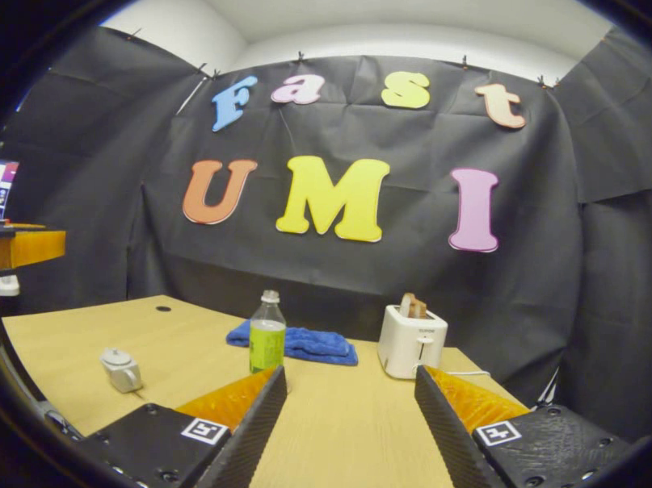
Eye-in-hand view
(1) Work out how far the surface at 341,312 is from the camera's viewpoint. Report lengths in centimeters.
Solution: 76.2 centimeters
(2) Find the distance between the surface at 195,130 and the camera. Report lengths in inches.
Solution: 42.9 inches
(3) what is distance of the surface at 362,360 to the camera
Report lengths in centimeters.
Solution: 59.3 centimeters
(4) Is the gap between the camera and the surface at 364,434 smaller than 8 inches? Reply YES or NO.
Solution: NO
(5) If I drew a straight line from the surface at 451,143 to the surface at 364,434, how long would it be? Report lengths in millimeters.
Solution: 965 millimeters
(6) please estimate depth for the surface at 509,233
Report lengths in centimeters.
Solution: 64.8 centimeters
